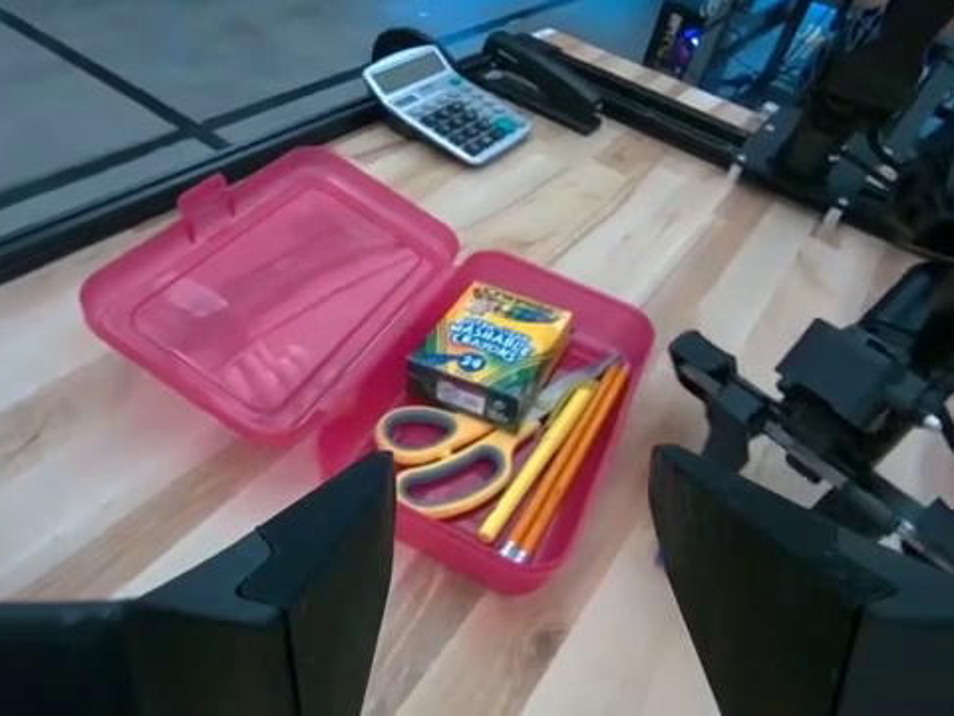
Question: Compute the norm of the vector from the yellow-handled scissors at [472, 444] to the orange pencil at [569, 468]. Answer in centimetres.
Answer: That's roughly 5.8 centimetres.

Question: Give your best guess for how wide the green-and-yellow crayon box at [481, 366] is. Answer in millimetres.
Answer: I'd say 75 millimetres.

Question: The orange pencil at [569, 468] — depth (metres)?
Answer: Somewhere near 0.369 metres.

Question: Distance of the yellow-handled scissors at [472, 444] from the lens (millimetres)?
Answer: Estimated at 375 millimetres.

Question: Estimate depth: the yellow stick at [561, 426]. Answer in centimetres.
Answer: Somewhere near 38.5 centimetres.

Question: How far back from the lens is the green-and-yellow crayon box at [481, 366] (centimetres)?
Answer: Depth: 37.8 centimetres.

